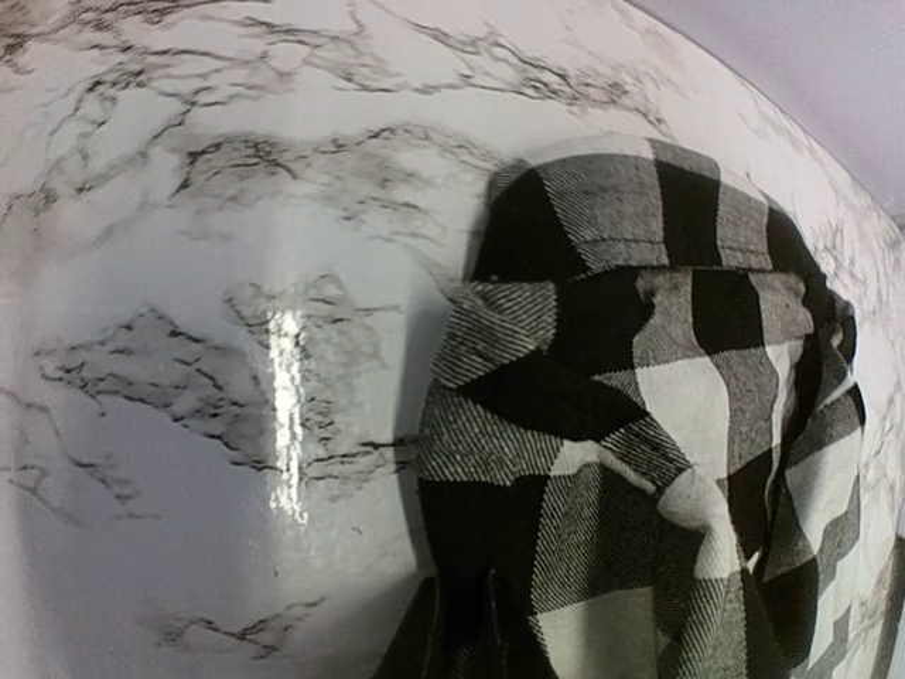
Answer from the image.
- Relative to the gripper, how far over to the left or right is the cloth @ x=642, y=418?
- Best guess: 0.040m right.
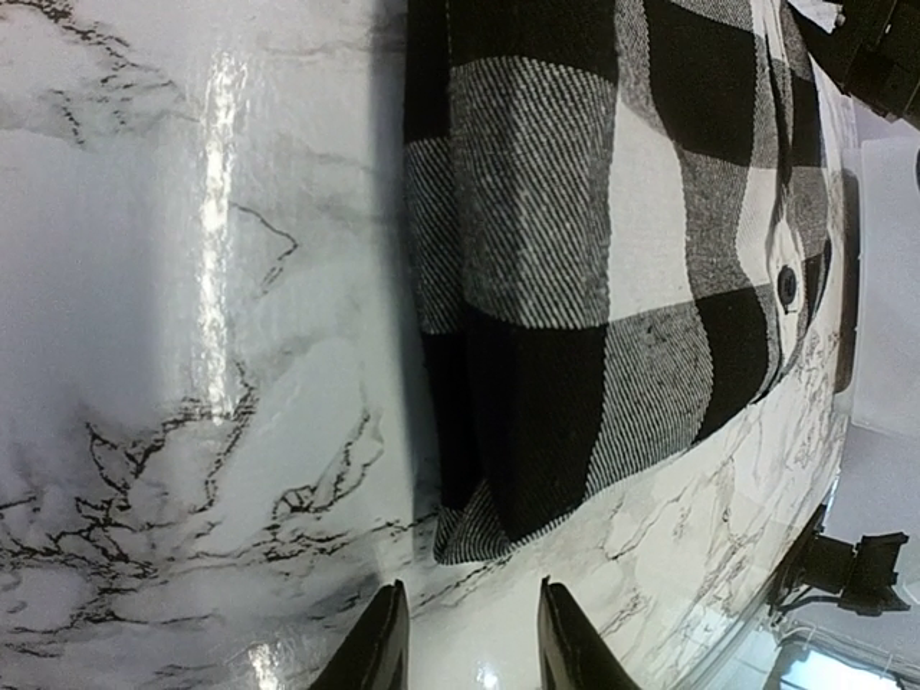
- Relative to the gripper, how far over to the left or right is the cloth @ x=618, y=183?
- Best guess: 0.024m right.
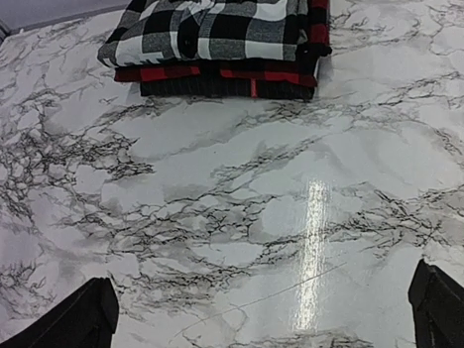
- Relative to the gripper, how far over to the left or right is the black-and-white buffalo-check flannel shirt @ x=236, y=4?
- Best guess: 0.019m left.
